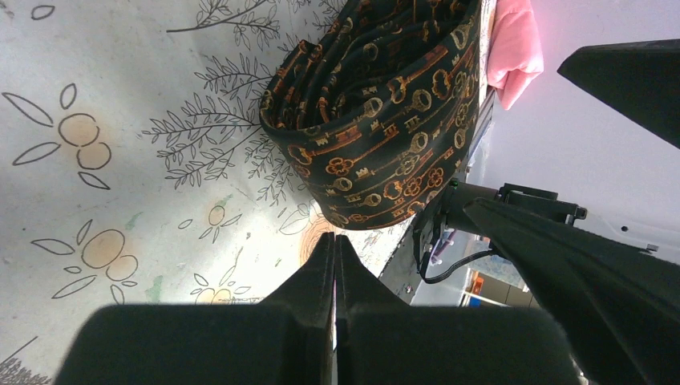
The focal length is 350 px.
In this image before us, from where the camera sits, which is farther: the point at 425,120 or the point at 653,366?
the point at 425,120

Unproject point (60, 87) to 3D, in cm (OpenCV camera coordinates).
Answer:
(-7.2, -2.8, 8.8)

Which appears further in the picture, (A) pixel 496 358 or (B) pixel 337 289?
(B) pixel 337 289

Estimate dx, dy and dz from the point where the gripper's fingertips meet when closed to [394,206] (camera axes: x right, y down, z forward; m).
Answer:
(0.027, -0.014, 0.014)

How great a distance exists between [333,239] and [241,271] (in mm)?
53

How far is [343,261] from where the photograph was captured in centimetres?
10.8

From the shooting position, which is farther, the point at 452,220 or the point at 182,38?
the point at 452,220

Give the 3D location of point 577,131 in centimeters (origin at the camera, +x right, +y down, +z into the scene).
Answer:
(42.7, -11.6, 61.7)

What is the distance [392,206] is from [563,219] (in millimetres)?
287

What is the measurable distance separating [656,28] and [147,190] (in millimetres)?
673

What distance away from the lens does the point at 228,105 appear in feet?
0.441

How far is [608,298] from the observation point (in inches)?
3.83

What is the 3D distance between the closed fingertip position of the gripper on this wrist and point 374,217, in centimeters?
2.6

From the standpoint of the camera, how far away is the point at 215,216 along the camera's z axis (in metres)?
0.142

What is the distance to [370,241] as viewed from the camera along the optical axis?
0.290 meters

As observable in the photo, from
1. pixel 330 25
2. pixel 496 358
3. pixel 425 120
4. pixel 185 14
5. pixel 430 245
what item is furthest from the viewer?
pixel 430 245

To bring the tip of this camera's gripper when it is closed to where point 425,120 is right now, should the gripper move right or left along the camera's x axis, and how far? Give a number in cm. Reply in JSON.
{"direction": "right", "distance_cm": 3.6}

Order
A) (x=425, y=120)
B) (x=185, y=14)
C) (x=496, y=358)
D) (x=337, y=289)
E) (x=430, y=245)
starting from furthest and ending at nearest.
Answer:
(x=430, y=245) → (x=425, y=120) → (x=185, y=14) → (x=337, y=289) → (x=496, y=358)

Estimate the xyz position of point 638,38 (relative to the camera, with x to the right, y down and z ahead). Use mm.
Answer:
(435, -230, 500)

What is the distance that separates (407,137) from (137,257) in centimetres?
10.8

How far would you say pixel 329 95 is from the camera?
0.506ft

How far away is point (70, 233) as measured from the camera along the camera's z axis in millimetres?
97

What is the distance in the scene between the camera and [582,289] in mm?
104

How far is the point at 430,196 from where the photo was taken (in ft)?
0.558

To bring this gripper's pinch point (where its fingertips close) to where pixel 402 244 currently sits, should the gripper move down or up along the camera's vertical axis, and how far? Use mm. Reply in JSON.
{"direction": "down", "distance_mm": 31}

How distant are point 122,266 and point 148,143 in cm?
4.2
